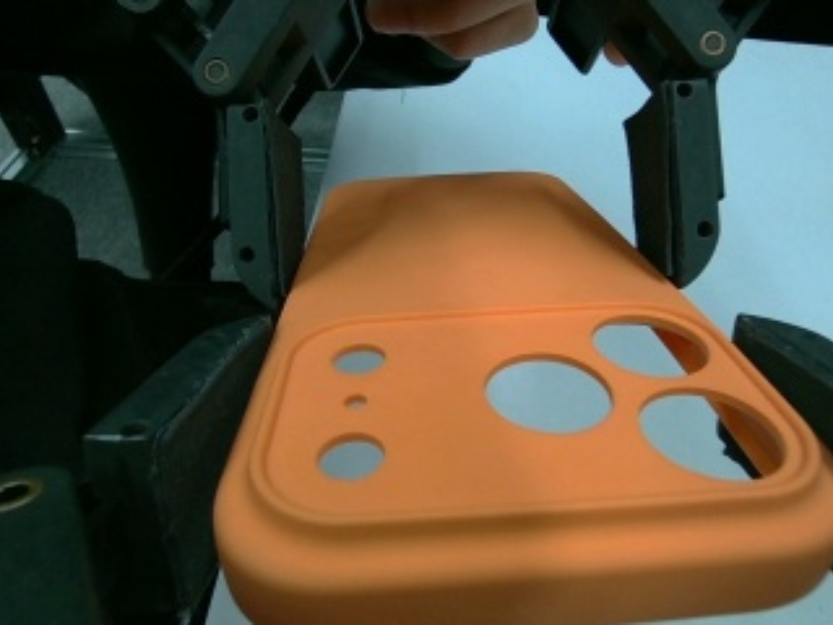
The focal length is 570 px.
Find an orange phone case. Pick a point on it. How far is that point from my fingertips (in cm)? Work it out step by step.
Where the fingertips would meet: at (496, 344), depth ≈ 11.2 cm
Orange phone case: at (501, 522), depth ≈ 5.6 cm
Forward = object depth - fingertip depth = 5.6 - 11.2 = -5.6 cm
Right of the fingertips ≈ -0.4 cm
Down from the fingertips ≈ 1.4 cm
Distance = sqrt(forward^2 + right^2 + down^2) = sqrt((-5.6)^2 + (-0.4)^2 + 1.4^2) = 5.8 cm
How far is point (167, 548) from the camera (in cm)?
6.1
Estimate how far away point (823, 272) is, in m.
0.301
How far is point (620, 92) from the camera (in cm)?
41.6
